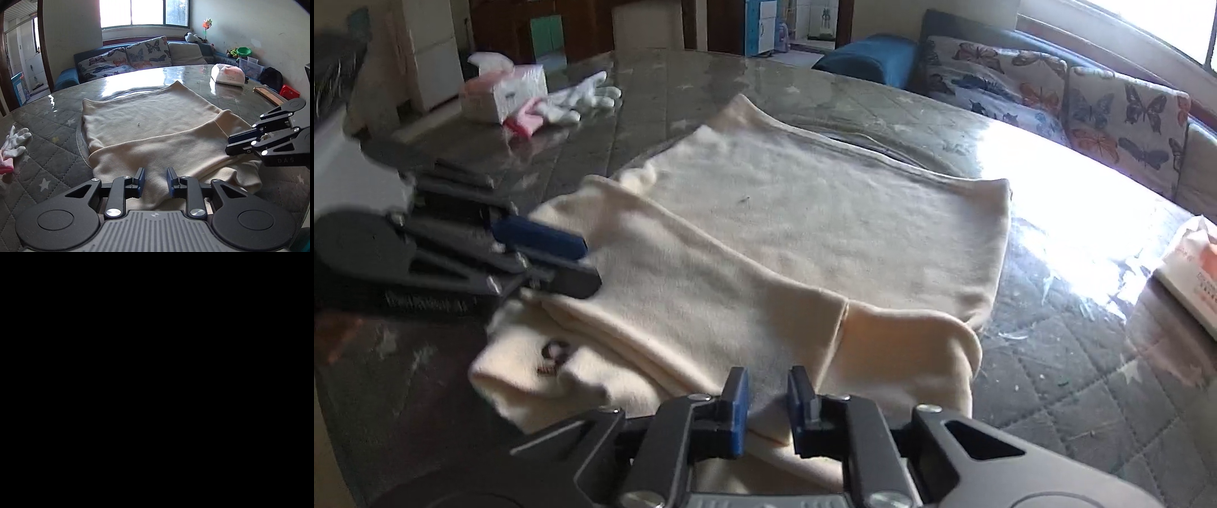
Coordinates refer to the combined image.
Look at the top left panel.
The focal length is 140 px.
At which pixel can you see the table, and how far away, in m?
[58,120], 0.292 m

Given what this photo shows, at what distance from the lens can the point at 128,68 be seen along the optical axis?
1546 millimetres

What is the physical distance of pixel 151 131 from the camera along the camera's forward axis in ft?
0.840

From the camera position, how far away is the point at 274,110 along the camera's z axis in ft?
0.540

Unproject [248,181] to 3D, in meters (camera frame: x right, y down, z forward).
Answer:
(0.118, 0.058, 0.148)

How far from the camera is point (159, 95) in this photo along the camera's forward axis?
373mm

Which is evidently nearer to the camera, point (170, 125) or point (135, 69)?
point (170, 125)

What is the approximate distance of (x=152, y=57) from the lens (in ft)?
5.710

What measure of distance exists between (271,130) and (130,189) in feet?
0.671

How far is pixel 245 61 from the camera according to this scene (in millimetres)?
1644

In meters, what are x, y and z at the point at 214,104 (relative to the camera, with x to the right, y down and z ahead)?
(0.152, -0.081, 0.339)

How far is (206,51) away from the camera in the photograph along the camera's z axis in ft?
7.052

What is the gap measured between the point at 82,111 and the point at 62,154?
0.125 metres

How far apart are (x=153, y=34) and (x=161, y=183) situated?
9.712 feet

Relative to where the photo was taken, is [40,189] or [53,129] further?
[53,129]

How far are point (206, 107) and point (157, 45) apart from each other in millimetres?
1833

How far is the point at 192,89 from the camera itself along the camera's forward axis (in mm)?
407

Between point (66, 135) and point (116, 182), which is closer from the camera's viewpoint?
point (116, 182)
